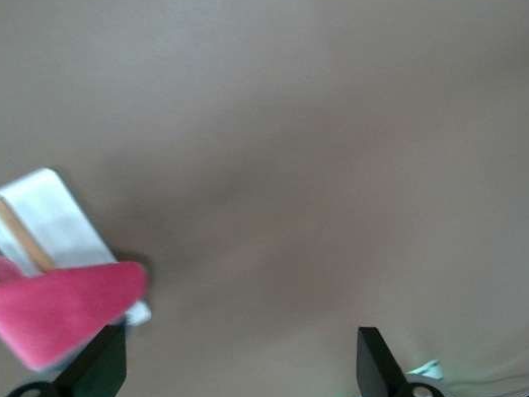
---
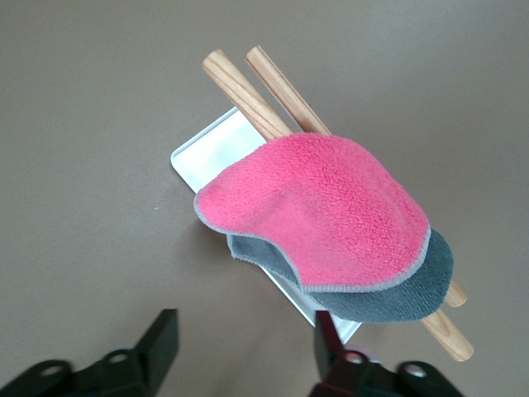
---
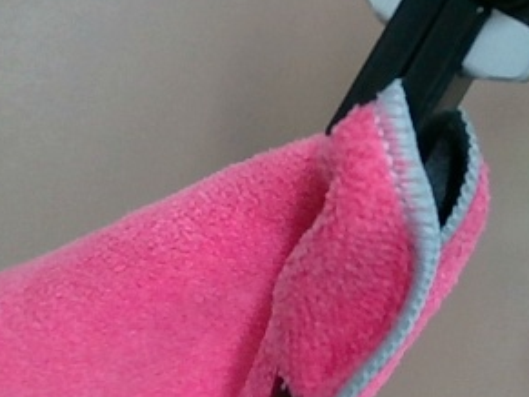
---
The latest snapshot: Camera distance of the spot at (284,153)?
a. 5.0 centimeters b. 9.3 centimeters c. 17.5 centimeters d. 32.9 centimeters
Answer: c.
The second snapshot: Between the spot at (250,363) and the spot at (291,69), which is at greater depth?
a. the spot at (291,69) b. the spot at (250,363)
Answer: a.
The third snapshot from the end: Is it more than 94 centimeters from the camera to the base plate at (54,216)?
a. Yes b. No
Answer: b.
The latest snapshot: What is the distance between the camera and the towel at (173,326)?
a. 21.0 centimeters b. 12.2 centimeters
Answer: a.
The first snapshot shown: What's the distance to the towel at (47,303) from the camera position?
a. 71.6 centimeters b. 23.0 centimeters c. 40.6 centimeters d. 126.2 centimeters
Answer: c.
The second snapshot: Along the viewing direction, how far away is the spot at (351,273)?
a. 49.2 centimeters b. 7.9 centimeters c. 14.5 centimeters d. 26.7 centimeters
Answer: c.
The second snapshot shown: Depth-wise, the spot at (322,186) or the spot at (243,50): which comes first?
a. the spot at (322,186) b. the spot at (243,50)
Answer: a.
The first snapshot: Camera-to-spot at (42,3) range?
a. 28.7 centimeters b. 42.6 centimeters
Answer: b.
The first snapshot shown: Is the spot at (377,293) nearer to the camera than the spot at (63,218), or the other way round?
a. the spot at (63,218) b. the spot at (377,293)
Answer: a.
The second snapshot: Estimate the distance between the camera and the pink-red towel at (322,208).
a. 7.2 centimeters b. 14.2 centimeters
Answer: b.
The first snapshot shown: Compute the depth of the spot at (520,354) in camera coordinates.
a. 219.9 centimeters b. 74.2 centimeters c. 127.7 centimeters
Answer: b.
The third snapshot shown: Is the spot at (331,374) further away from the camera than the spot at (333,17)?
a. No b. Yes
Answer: a.
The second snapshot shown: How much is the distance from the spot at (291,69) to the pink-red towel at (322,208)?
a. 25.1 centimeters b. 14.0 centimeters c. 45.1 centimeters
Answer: a.
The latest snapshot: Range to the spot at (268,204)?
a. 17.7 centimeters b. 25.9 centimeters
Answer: a.
